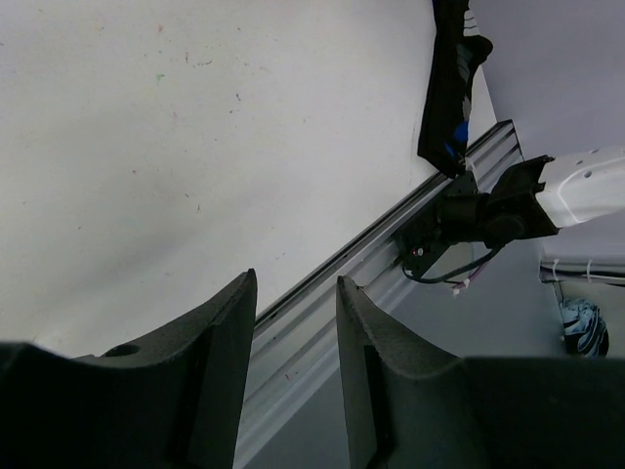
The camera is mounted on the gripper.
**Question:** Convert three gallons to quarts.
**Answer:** 12 quarts

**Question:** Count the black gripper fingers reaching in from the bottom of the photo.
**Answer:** Two

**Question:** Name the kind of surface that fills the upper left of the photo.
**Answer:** A white tabletop with small marks

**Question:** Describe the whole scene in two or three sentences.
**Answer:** A wrist or gripper camera looks down at a pale, speckled tabletop with a metal rail along its edge, and two dark gripper fingers reach in from the bottom. A dark piece of fabric with blue and grey patches lies near the edge at the top right. Beyond it, a black and white mechanical part with cables is mounted by the rail, with a grey floor below.

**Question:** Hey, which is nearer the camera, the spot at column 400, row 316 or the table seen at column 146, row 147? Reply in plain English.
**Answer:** The table seen at column 146, row 147, I think.

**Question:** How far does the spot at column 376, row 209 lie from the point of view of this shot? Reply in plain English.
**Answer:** Around 450 millimetres.

